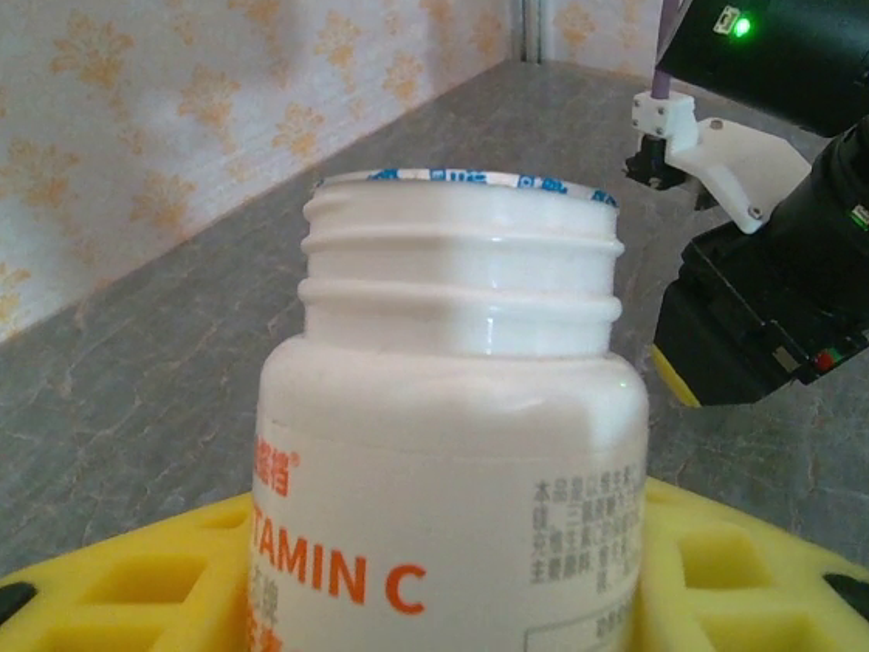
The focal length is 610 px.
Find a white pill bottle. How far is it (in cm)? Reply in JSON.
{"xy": [451, 442], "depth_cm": 5.4}
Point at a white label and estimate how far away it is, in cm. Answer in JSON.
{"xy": [386, 550], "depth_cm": 5.5}
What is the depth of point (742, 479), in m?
0.295
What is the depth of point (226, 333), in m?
0.423
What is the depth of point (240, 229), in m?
0.523
